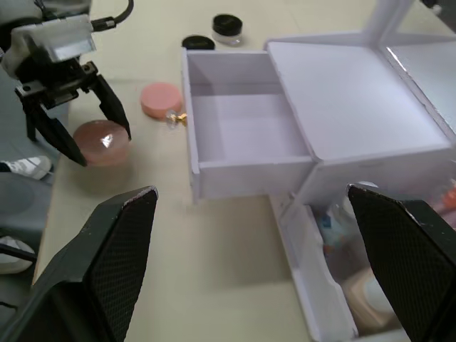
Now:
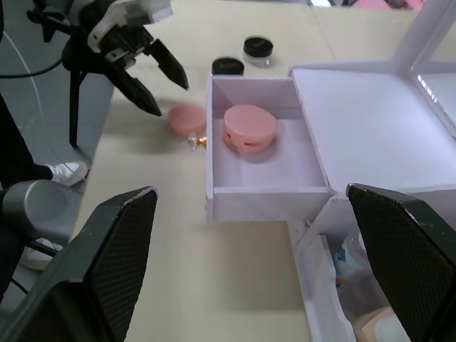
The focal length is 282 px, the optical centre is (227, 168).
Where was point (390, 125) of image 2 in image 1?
[365, 94]
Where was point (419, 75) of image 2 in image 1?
[387, 46]
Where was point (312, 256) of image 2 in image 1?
[297, 226]
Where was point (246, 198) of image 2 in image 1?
[232, 171]
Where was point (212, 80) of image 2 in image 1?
[187, 55]
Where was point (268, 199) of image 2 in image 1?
[254, 170]
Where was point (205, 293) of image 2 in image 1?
[193, 273]
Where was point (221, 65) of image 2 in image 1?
[190, 44]
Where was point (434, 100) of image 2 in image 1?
[403, 69]
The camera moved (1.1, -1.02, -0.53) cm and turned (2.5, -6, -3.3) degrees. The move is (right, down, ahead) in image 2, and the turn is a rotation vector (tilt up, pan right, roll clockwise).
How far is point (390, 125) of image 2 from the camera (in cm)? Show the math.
Match in image 1: (365, 94)
Lens distortion: small
Without the rotation = (365, 94) rotated by (-2.5, 6, 3.3) degrees = (406, 112)
Shift in x = 406 - 390 = 16 px
Pixels from centre = 406 - 227 = 179 px
Depth = (focal length * move right - pixels from centre * move ahead) / shift = (282 * 1.1 - 179 * (-0.53)) / 16 = (310.2 - (-94.87)) / 16 = 405.07 / 16 = 25.3 cm
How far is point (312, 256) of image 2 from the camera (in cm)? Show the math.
Match in image 1: (297, 226)
Lens distortion: small
Without the rotation = (297, 226) rotated by (-2.5, 6, 3.3) degrees = (326, 246)
Shift in x = 326 - 312 = 14 px
Pixels from centre = 326 - 227 = 99 px
Depth = (focal length * move right - pixels from centre * move ahead) / shift = (282 * 1.1 - 99 * (-0.53)) / 14 = (310.2 - (-52.47)) / 14 = 362.67 / 14 = 25.9 cm
